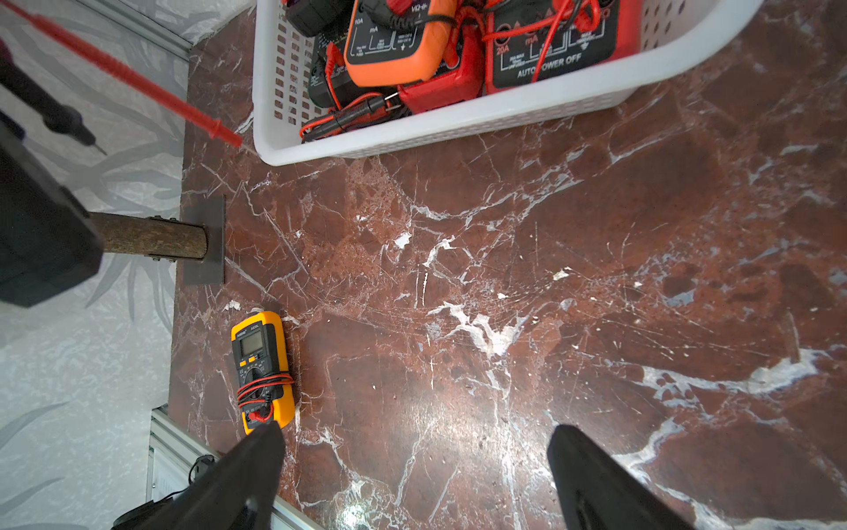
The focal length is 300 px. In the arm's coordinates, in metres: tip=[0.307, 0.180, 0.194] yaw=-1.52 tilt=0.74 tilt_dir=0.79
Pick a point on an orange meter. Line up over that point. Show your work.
Orange meter: pixel (395, 41)
Spot straight below the gripper: (529, 342)
Error right in the picture ~ -0.061 m
Error up in the picture ~ 0.197 m
Picture right, in the arm's axes = (cos(yaw), sin(yaw)) = (cos(-1.52), sin(-1.52)) = (0.051, -0.999)
Picture up, in the arm's axes = (-sin(yaw), cos(yaw)) = (0.999, 0.051)
Move = error right * picture right + error up * picture up = -0.061 * (0.051, -0.999) + 0.197 * (0.999, 0.051) = (0.194, 0.071) m
Target = tip + move = (0.307, 0.180) + (0.194, 0.071) = (0.501, 0.251) m
Length of the move = sqrt(0.194**2 + 0.071**2) = 0.207 m
Lined up before moving (within 0.02 m)? 0.207 >= 0.02, so no
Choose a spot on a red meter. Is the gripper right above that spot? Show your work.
Red meter: pixel (555, 46)
Spot straight below the gripper: (529, 342)
Error right in the picture ~ 0.033 m
Error up in the picture ~ 0.179 m
Picture right, in the arm's axes = (cos(yaw), sin(yaw)) = (cos(-1.52), sin(-1.52)) = (0.051, -0.999)
Picture up, in the arm's axes = (-sin(yaw), cos(yaw)) = (0.999, 0.051)
Move = error right * picture right + error up * picture up = 0.033 * (0.051, -0.999) + 0.179 * (0.999, 0.051) = (0.181, -0.024) m
Target = tip + move = (0.307, 0.180) + (0.181, -0.024) = (0.488, 0.156) m
Length of the move = sqrt(0.181**2 + (-0.024)**2) = 0.183 m
Lined up (within 0.02 m)? 0.183 >= 0.02, so no
